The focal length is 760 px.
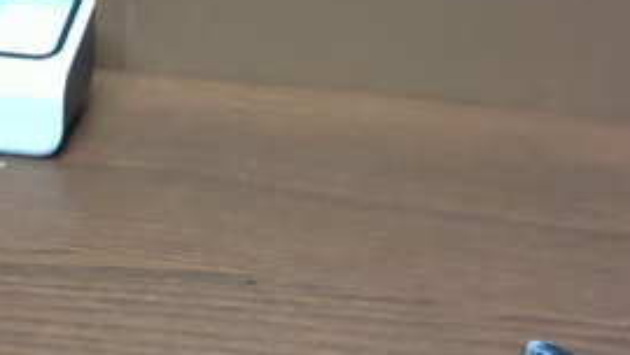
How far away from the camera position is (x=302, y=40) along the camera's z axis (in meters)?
0.622

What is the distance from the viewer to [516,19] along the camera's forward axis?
0.614 meters

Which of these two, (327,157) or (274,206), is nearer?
(274,206)

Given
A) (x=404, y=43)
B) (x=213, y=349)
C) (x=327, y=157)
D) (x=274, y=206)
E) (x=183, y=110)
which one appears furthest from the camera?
(x=404, y=43)

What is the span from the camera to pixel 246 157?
1.727 ft

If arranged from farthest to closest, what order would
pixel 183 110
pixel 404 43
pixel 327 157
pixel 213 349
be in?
pixel 404 43 > pixel 183 110 > pixel 327 157 > pixel 213 349

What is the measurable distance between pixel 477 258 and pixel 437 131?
154 mm

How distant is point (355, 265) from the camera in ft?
1.431

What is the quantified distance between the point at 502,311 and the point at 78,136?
29.5cm

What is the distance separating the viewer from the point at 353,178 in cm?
51.8

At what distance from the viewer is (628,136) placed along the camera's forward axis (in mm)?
622

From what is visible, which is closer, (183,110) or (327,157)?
(327,157)

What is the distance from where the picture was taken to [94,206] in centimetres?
45.1

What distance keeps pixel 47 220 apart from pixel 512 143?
337 mm

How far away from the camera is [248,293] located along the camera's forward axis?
403mm

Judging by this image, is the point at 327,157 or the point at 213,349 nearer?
the point at 213,349

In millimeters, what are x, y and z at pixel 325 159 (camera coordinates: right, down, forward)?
(5, -13, 536)

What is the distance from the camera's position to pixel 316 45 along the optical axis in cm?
62.4

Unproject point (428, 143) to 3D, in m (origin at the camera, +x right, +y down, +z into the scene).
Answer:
(0.077, -0.025, 0.575)

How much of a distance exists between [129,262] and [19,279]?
2.35 inches

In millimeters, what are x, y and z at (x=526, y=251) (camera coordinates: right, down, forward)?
(114, 40, 470)

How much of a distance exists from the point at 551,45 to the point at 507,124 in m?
0.071

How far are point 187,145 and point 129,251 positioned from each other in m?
0.128
